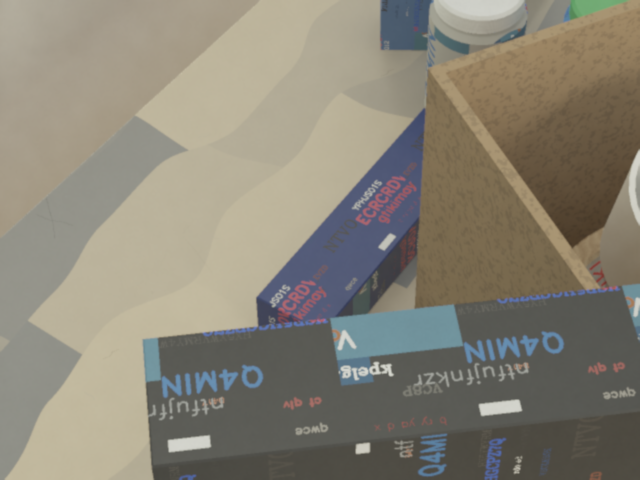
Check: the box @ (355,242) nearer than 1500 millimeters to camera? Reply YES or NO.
YES
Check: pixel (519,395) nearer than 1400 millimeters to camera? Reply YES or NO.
YES
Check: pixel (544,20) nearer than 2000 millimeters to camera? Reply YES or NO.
YES
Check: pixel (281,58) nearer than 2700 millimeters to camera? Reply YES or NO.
YES
